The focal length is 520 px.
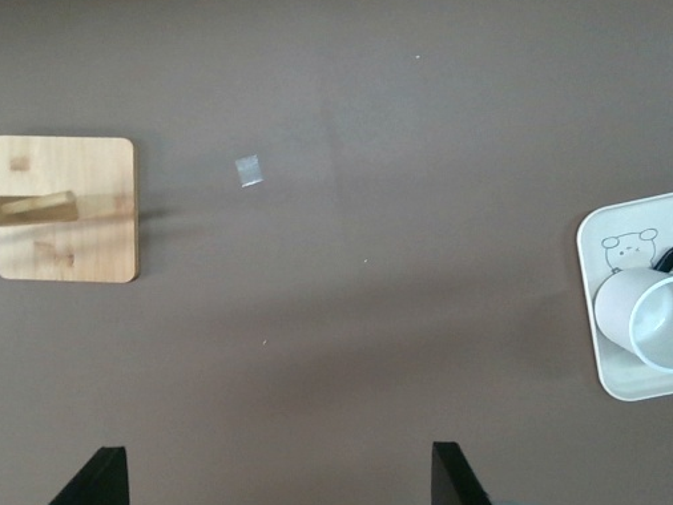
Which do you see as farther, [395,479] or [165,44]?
[395,479]

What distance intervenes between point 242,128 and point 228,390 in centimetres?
29.6

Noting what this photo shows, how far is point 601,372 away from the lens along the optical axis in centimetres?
58.0

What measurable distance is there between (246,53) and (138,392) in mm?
402

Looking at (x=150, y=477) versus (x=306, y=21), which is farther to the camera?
(x=150, y=477)

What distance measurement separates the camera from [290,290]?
1.887 ft

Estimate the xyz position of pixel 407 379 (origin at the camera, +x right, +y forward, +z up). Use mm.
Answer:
(80, 584, -144)

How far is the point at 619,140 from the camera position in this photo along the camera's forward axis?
21.97 inches

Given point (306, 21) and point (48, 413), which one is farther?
point (48, 413)

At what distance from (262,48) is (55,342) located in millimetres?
409

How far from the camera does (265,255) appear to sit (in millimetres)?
572

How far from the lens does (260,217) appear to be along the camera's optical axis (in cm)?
56.8

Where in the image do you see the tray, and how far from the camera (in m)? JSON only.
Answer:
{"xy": [597, 234], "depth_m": 0.566}

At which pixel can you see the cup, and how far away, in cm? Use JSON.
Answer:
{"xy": [671, 320], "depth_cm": 57.7}

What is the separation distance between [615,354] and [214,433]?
46.2 cm

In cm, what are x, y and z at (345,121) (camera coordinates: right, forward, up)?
(0.9, 55.8, 14.1)

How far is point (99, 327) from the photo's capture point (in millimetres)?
581

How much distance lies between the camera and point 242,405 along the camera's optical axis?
58.8 centimetres

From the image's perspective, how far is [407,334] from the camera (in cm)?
57.9
